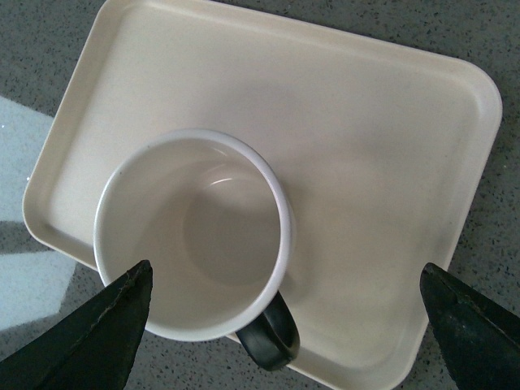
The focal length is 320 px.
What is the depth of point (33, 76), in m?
0.29
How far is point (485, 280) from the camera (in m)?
0.20
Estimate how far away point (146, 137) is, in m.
0.25
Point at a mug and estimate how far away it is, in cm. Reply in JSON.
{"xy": [196, 205], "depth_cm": 23.6}
